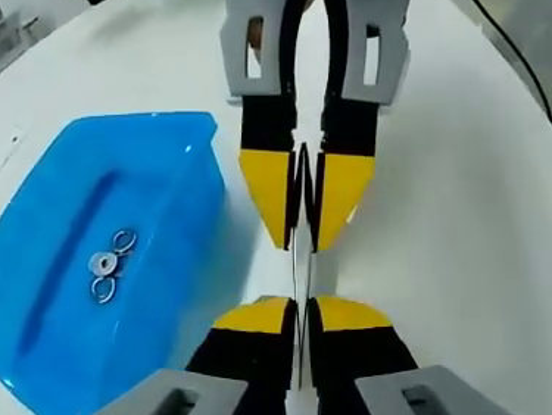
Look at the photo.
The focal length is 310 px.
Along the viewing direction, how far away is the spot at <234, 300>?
The spot at <234, 300> sits about 0.150 metres away.

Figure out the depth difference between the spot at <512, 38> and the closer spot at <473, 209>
Approximately 0.101 metres.

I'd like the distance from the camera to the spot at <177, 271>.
Its depth is about 0.143 metres.

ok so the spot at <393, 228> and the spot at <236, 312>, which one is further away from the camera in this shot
The spot at <393, 228>, it's more distant.

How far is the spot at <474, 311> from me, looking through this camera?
Its depth is about 0.123 metres.

